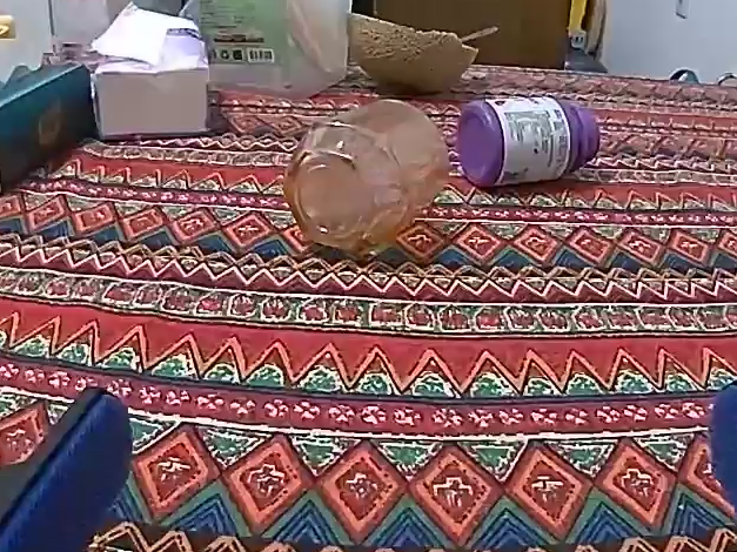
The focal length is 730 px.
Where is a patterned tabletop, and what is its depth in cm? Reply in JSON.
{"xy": [308, 457], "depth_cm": 26.7}
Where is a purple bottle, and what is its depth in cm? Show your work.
Pixel: (524, 140)
Endpoints: (523, 97), (529, 183)
Size in the image = √((529 − 523)² + (183 − 97)²) = 86 px
Actual size ≈ 6.2 cm
Distance from the camera = focal length × actual size / size in the image = 730 × 6.2 / 86 = 52.6 cm
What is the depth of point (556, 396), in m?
0.31
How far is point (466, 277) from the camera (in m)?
0.41
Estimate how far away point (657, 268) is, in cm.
42.7
